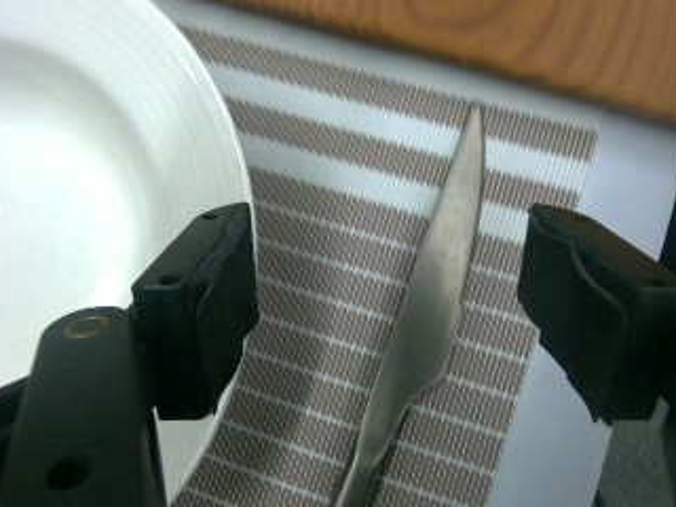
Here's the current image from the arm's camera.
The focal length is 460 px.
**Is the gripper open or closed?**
It is open.

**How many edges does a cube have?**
Twelve edges.

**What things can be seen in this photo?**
A white plate, a metal knife, a brown and white striped placemat, a wooden surface and black gripper fingers.

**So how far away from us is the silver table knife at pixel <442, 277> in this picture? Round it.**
About 0.16 m.

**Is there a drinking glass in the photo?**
No, there isn't one.

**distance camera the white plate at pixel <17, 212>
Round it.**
About 0.17 m.

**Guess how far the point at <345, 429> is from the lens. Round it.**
About 0.16 m.

